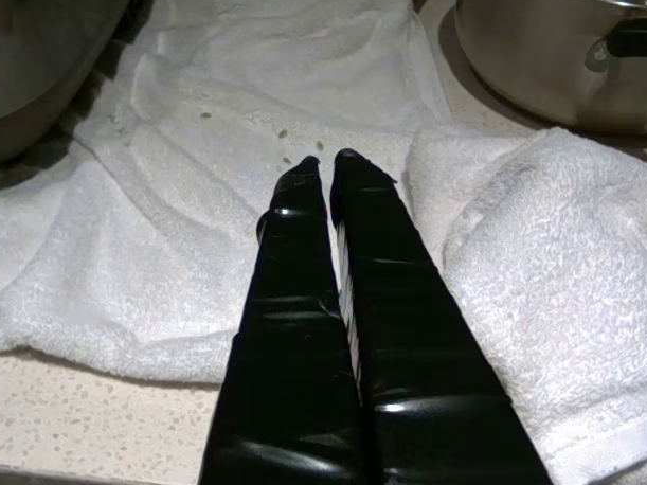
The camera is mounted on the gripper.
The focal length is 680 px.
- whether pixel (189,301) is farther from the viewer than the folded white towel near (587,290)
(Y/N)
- Y
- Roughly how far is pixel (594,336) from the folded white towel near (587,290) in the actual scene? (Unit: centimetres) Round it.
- 2 centimetres
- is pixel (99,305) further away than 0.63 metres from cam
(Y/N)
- N
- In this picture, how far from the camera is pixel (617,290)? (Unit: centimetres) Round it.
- 33 centimetres
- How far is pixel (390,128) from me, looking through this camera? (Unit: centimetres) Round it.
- 51 centimetres
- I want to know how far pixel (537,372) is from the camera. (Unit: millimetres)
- 313 millimetres
